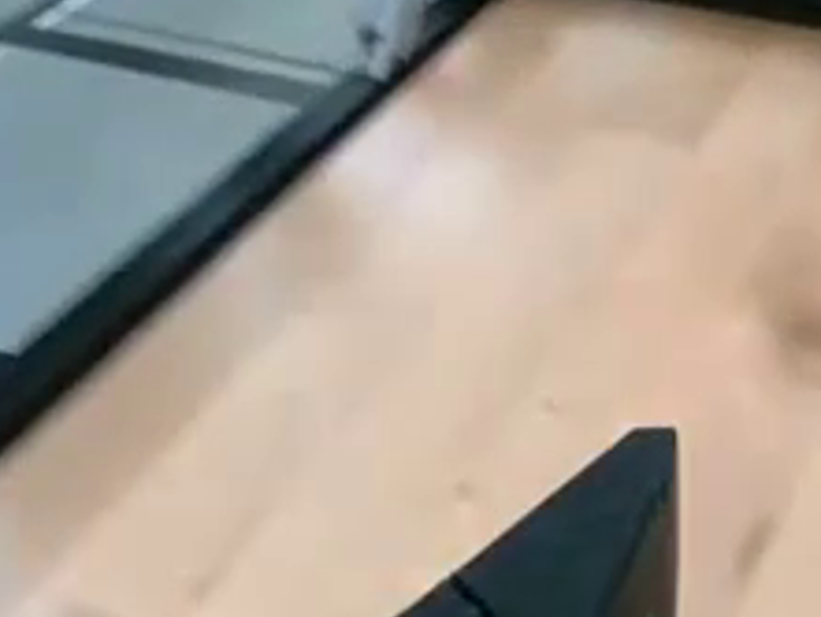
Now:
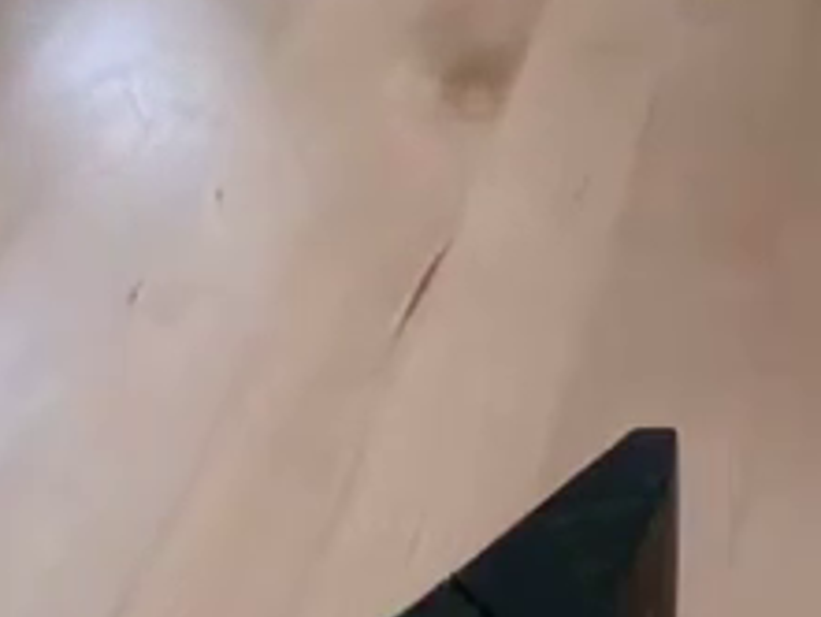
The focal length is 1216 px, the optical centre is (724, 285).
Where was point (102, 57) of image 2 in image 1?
[447, 239]
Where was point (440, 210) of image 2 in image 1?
[773, 471]
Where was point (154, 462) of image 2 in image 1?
out of view
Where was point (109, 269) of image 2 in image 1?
[442, 461]
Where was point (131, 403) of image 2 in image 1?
hidden
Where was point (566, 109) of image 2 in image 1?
out of view
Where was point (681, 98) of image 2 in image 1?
out of view
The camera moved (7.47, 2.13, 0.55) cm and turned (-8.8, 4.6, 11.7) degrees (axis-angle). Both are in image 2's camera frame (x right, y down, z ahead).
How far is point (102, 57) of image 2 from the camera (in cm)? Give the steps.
Match in image 1: (447, 239)
Lens distortion: small
Corrected for the turn = (447, 239) rotated by (8.8, -4.6, -11.7) degrees = (315, 118)
Disparity in x = 315 - 102 = 213 px
Pixels from centre = 315 - 724 = -409 px
Depth = (focal length × move right - pixels from centre × move ahead) / disparity = (1216 × 7.47 - (-409) × 0.55) / 213 = (9083.52 - (-224.95)) / 213 = 9308.47 / 213 = 43.7 cm
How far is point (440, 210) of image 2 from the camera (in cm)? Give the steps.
Match in image 1: (773, 471)
Lens distortion: small
Corrected for the turn = (773, 471) rotated by (8.8, -4.6, -11.7) degrees = (693, 280)
Disparity in x = 693 - 440 = 253 px
Pixels from centre = 693 - 724 = -31 px
Depth = (focal length × move right - pixels from centre × move ahead) / disparity = (1216 × 7.47 - (-31) × 0.55) / 253 = (9083.52 - (-17.05)) / 253 = 9100.57 / 253 = 36.0 cm
